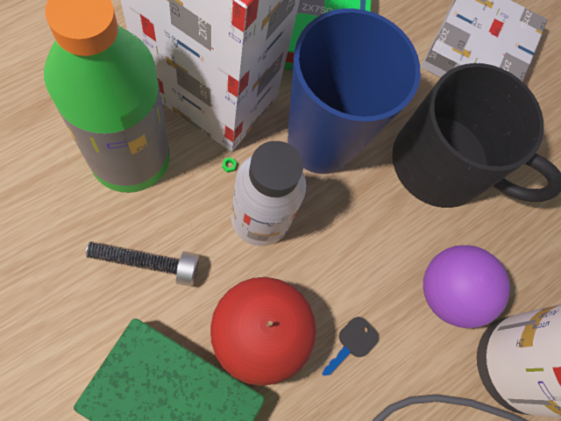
Along the camera's viewing axis, the spot at column 301, row 318 is 32.3 cm out.
Along the camera's viewing axis, the bottle at column 107, row 94 is 27.5 cm out.
Along the camera's viewing axis, the ball at column 466, row 286 is 34.6 cm out.
Along the camera's viewing axis, the spot at column 174, row 38 is 32.0 cm out.
